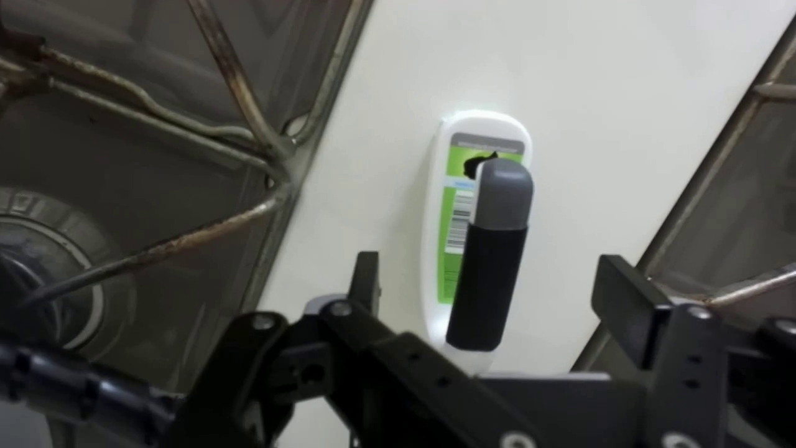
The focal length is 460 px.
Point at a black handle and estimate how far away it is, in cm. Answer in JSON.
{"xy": [489, 277], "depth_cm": 15.0}
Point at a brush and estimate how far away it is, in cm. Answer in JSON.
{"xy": [482, 239], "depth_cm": 14.8}
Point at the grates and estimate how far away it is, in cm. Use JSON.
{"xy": [237, 78], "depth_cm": 15.6}
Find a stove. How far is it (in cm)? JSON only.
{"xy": [590, 100], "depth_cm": 20.1}
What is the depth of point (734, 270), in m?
0.244
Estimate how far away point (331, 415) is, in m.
0.246
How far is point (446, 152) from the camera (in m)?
0.195
